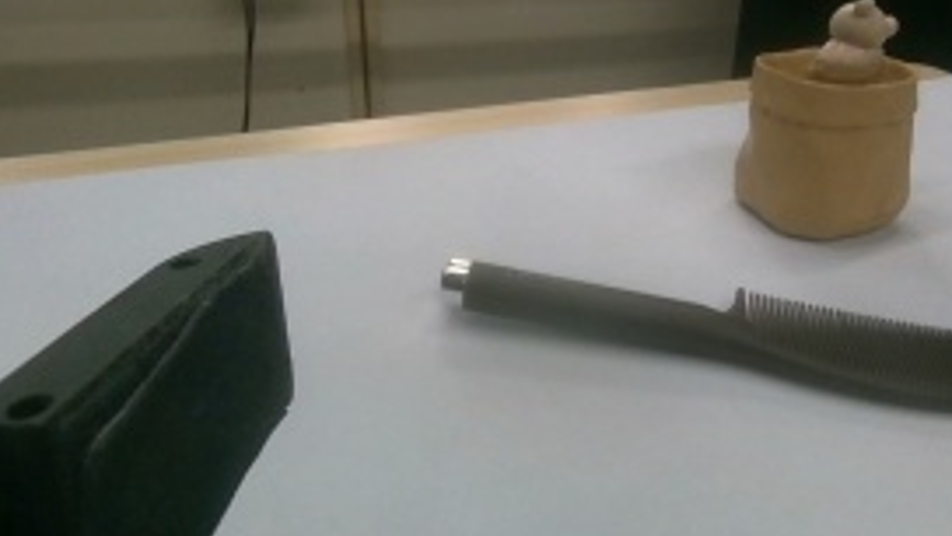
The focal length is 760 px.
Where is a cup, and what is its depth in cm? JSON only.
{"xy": [824, 141], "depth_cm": 34.0}
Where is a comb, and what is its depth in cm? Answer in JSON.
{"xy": [740, 331], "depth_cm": 27.7}
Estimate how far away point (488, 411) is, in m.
0.251
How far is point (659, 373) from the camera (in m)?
0.274
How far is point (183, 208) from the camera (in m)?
0.361
